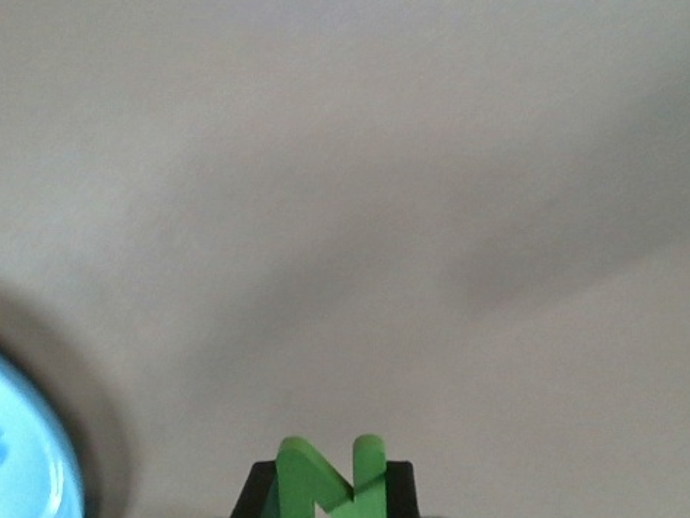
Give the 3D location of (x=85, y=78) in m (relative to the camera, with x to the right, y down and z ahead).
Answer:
(-0.103, -0.072, 0.231)

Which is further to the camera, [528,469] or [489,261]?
[528,469]

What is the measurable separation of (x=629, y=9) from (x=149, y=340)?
0.243m

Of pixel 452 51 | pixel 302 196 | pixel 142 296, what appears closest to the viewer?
pixel 452 51

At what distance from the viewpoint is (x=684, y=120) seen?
0.697ft

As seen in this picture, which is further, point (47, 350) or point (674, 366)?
point (47, 350)

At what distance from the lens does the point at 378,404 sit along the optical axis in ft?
0.881

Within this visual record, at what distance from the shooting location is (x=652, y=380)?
25.0 centimetres

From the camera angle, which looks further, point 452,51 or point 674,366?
point 674,366

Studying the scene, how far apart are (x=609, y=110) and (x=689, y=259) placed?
0.073 m

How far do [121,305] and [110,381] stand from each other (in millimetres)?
43

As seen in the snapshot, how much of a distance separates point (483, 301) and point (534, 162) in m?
0.063

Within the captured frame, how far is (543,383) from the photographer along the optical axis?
10.08 inches

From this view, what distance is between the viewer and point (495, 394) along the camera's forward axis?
0.855ft

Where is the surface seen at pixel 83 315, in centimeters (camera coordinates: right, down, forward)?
(-12.2, 2.7, 26.8)

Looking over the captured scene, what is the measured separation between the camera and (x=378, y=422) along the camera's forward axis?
0.272 metres

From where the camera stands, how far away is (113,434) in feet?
0.952

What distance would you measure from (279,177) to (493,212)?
0.090 m

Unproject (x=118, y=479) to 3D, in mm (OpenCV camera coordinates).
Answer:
(-121, 118, 300)

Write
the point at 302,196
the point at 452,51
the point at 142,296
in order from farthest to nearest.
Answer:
1. the point at 142,296
2. the point at 302,196
3. the point at 452,51

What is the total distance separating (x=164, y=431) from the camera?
11.27 inches

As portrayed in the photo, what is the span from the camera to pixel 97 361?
10.85 inches

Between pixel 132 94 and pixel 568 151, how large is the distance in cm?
17.5
